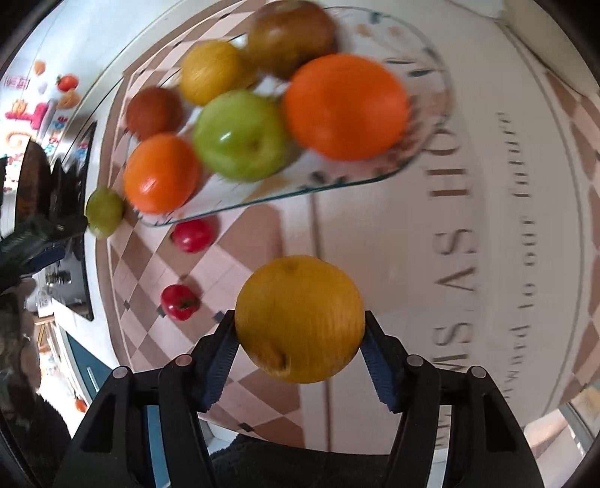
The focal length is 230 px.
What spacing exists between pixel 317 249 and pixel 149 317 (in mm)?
206

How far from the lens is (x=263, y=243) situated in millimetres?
159

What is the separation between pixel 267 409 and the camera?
0.557ft

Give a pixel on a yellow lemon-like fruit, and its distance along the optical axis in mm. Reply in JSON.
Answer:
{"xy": [213, 71], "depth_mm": 107}

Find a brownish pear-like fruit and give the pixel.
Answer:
(288, 38)

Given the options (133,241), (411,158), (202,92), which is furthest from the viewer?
(133,241)

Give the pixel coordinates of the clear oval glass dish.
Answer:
[431, 103]

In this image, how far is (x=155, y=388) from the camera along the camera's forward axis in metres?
0.06

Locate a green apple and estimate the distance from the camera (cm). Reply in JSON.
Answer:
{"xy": [240, 135], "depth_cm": 9.8}

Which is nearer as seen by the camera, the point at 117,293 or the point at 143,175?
the point at 143,175

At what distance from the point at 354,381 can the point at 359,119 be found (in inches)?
6.27

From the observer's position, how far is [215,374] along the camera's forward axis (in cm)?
7.1

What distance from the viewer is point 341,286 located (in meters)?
0.09

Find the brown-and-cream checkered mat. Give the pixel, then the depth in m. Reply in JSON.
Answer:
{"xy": [232, 278], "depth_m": 0.170}

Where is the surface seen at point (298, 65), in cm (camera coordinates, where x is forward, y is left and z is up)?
(10.1, 0.0, 11.0)

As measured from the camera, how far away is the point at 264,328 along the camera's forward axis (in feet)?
0.28

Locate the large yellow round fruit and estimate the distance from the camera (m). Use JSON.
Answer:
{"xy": [300, 319], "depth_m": 0.081}

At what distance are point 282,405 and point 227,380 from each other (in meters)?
0.06

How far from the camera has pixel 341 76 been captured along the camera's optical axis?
0.08m

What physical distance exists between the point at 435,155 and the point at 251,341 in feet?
0.48

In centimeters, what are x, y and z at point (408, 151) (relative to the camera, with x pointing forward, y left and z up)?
(9.9, -5.6, 5.2)

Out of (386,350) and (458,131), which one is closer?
(386,350)

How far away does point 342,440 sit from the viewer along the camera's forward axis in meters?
0.15
